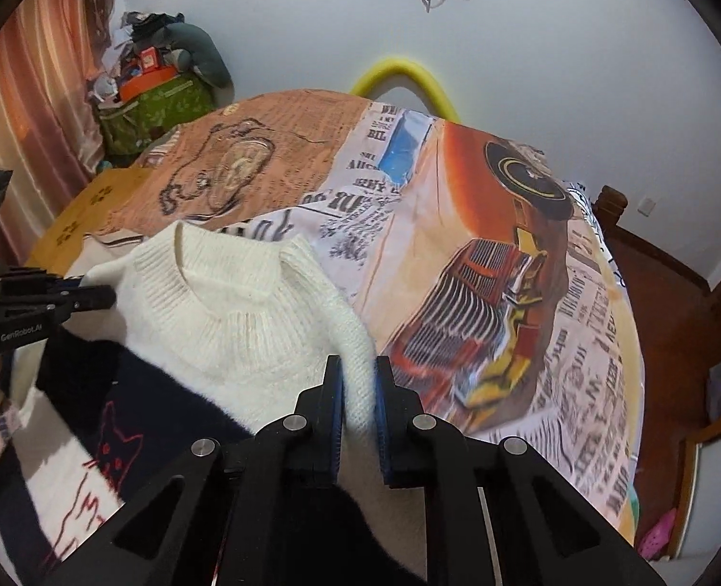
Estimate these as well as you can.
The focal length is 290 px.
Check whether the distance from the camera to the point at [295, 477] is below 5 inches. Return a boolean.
true
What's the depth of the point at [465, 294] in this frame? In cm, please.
about 20.7 centimetres
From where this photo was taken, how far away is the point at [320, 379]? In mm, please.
about 132 millimetres
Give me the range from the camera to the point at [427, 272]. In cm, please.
about 20.8 centimetres
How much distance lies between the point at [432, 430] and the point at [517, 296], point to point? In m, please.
about 0.213 metres
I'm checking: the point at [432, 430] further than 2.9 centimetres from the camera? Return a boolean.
true
